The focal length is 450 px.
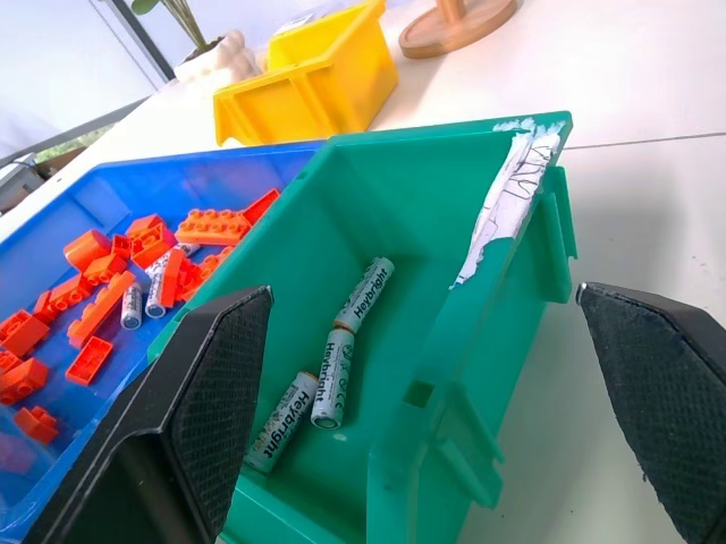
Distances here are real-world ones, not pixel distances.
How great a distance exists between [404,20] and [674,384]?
23.06 inches

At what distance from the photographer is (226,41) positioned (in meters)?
0.564

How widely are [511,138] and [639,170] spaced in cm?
10.1

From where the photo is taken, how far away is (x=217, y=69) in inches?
22.42

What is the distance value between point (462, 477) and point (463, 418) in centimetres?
1.9

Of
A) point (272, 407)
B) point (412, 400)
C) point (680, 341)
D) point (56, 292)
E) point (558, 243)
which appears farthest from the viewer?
point (56, 292)

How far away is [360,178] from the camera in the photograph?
0.224m

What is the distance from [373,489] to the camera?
0.332 ft

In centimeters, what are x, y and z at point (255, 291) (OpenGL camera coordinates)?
(-2.1, -0.4, -9.2)

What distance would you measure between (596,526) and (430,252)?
13.7 centimetres

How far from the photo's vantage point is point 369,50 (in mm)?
404

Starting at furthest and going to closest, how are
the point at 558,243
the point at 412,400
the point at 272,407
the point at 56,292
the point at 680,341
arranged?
1. the point at 56,292
2. the point at 272,407
3. the point at 558,243
4. the point at 412,400
5. the point at 680,341

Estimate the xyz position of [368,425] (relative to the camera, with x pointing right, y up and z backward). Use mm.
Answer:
(4, -65, -188)

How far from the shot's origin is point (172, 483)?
0.193 feet

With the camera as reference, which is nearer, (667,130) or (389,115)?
(667,130)

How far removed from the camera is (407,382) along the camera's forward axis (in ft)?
0.370

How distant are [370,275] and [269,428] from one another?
0.088 metres

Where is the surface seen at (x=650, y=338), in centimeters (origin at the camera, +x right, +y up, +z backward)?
(5.0, -1.1, -7.6)

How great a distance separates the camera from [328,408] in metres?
0.189

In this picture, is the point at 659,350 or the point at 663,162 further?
the point at 663,162

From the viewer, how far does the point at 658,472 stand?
74 mm

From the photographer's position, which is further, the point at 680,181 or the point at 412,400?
the point at 680,181

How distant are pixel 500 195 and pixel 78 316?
0.361 m
